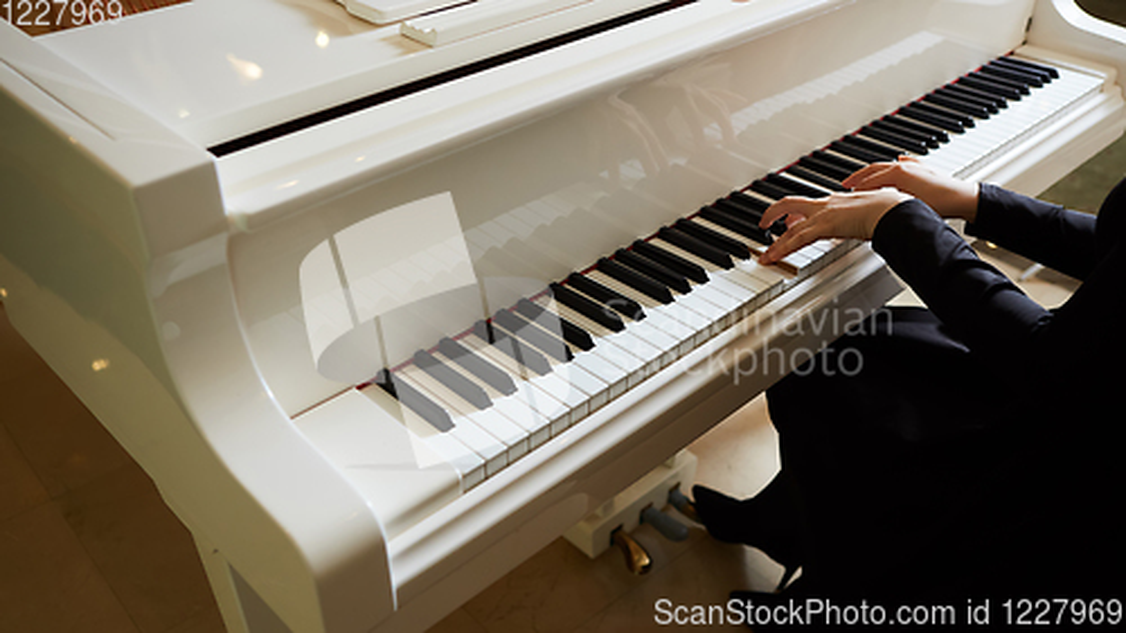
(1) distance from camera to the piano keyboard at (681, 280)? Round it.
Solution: around 1.4 m
